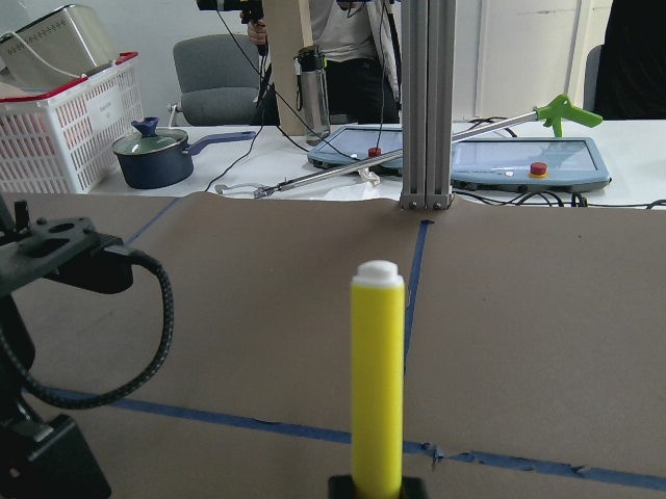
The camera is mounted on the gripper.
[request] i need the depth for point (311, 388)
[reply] 16.3 in or so.
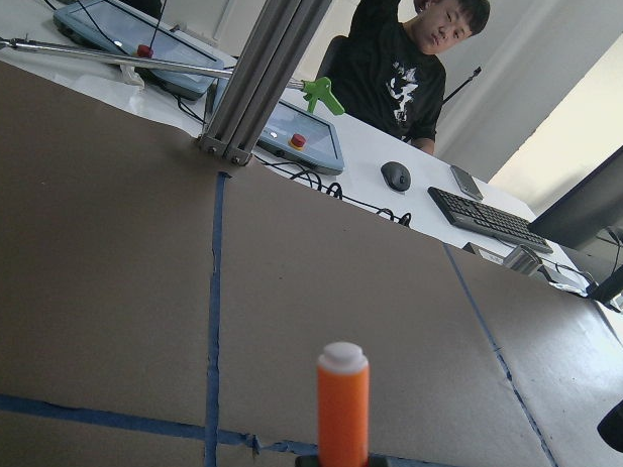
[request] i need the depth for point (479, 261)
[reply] 32.5 in or so.
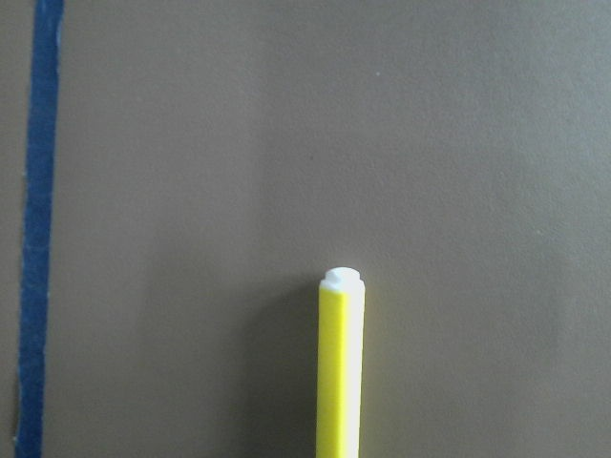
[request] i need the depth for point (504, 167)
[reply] 6.4 in or so.
